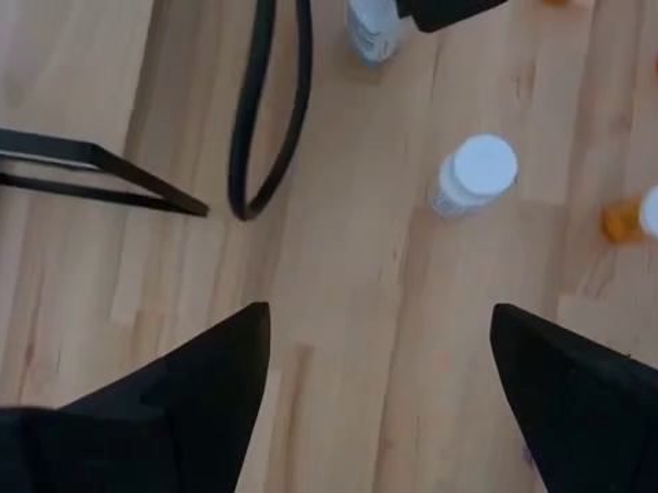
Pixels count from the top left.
**Question:** Please report the distance between the lens and the spot at pixel (274, 76). No need to be exact. Tell me briefly.
**Answer:** It's 0.41 m away.

**Question:** How far does the camera sit from the spot at pixel (575, 166)? No need to be exact. Tell me briefly.
**Answer:** I'd estimate 0.39 m.

**Question:** how far between the spot at pixel (480, 30) and the spot at pixel (575, 166)
No need to be exact. Tell me briefly.
**Answer:** Around 0.15 m, point to point.

**Question:** Estimate the distance from the camera to the spot at pixel (406, 199). No need to be exact. Tell me briefly.
**Answer:** 0.40 m.

**Question:** If I'm looking through this camera, how far away is the spot at pixel (298, 130)? No need to be exact. Tell me briefly.
**Answer:** Depth: 0.41 m.

**Question:** Please give distance of the spot at pixel (298, 130) from the spot at pixel (199, 132). No need to be exact. Tell me briefly.
**Answer:** Around 0.09 m.

